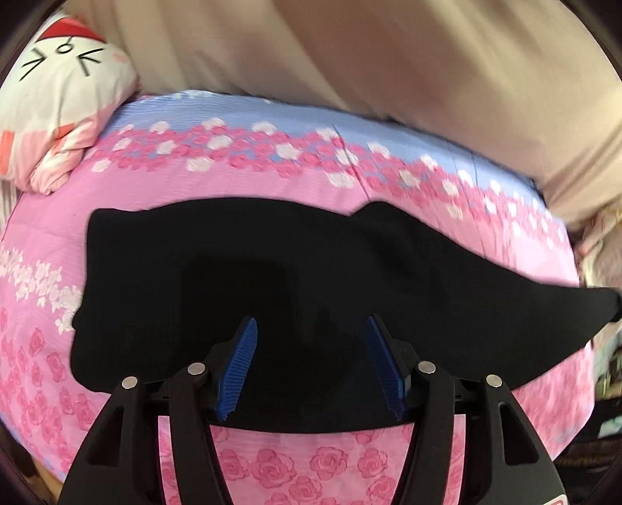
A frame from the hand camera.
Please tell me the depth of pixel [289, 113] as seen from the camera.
Depth: 37.0 cm.
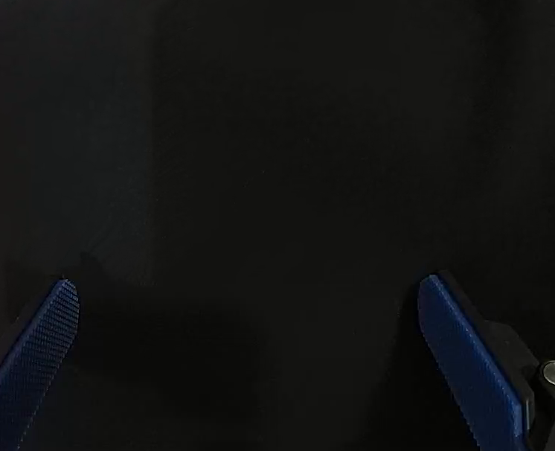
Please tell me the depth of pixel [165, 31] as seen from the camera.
Depth: 13.9 cm.
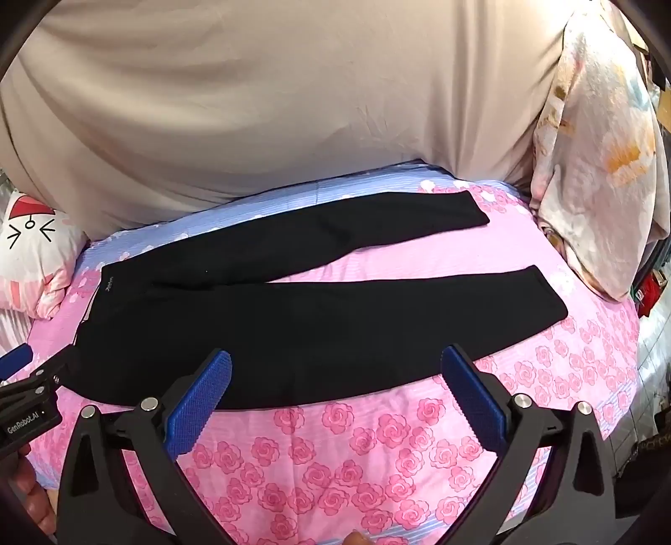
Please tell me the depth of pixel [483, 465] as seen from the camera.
Depth: 19.4 cm.
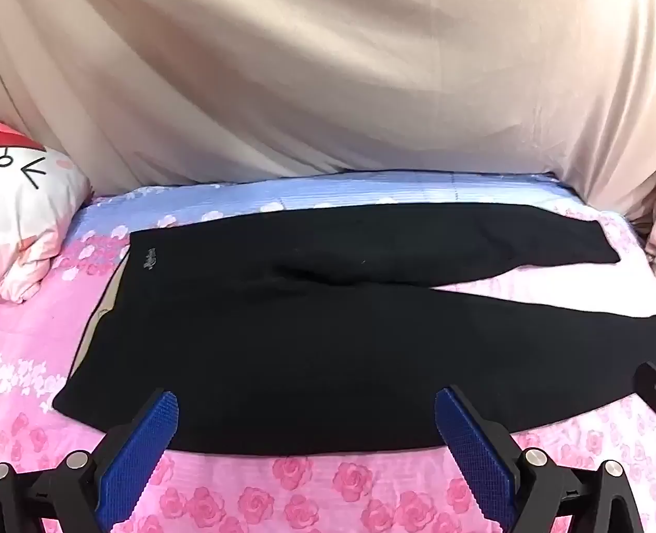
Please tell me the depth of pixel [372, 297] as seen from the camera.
Depth: 35.1 cm.
